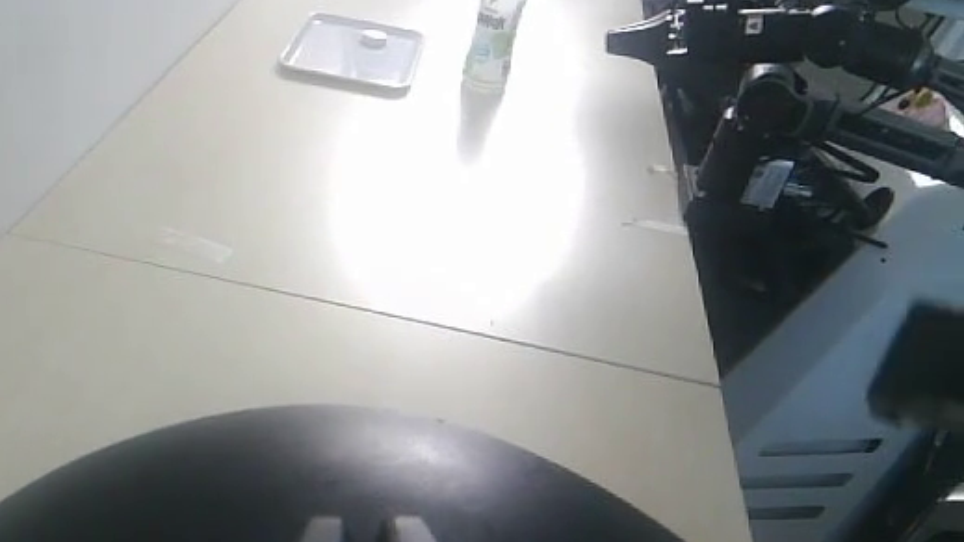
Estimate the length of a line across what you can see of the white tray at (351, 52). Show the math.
True size ≈ 17.7 cm
Opposite edges: (290, 42), (416, 66)
Apparent size = sqrt((416 - 290)^2 + (66 - 42)^2) = 128 px
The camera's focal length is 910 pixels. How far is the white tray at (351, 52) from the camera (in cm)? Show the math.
Depth = focal length * true size / apparent size = 910 * 17.7 / 128 = 125.8 cm
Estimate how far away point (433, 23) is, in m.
1.388
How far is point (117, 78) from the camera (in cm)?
97.9
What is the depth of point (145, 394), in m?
0.713
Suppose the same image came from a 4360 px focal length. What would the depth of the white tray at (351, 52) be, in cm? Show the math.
Depth = focal length * true size / apparent size = 4360 * 17.7 / 128 = 602.9 cm
